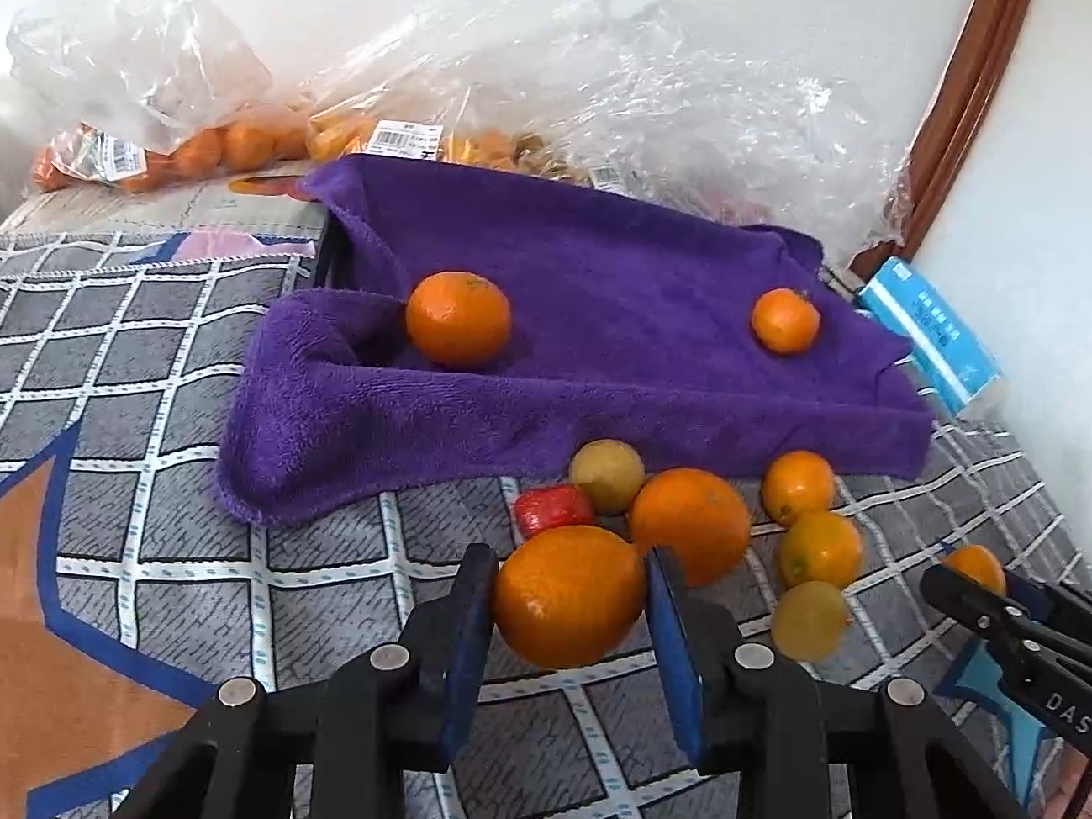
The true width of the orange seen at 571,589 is 0.030m.
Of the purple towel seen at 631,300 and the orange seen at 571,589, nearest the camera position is the orange.
